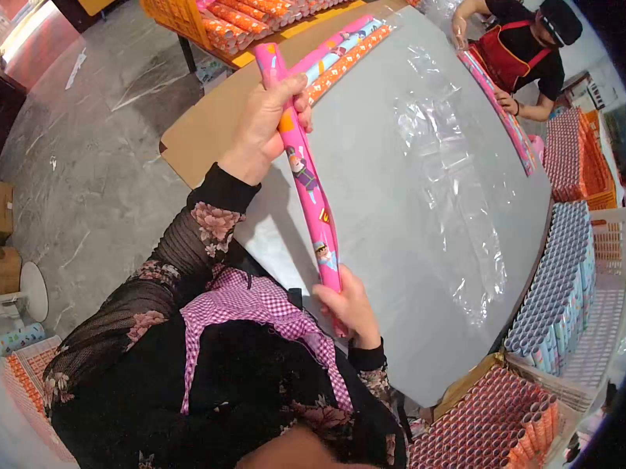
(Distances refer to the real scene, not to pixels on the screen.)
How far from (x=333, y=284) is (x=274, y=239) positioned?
0.14m

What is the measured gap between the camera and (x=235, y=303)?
26.3 centimetres

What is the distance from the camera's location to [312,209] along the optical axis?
12.01 inches

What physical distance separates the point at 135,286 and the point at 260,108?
0.764ft

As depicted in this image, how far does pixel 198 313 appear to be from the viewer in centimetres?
21.8

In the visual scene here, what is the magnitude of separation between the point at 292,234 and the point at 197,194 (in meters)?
0.21

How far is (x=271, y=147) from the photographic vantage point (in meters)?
0.27

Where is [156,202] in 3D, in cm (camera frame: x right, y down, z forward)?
(-64.7, -13.7, 84.4)

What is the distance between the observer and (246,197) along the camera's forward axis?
0.954ft

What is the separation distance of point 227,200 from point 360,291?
0.24 meters

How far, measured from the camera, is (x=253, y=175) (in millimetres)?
275

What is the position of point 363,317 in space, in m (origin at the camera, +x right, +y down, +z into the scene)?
(0.083, 0.130, 0.363)

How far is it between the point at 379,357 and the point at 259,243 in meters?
0.31

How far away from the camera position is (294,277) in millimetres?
440

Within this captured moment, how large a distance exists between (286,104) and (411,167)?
33.7 cm

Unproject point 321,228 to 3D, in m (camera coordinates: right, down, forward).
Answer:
(0.012, -0.008, 0.321)

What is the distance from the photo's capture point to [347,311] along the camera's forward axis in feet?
1.18

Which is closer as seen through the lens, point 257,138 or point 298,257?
point 257,138

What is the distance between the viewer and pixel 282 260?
0.44 m
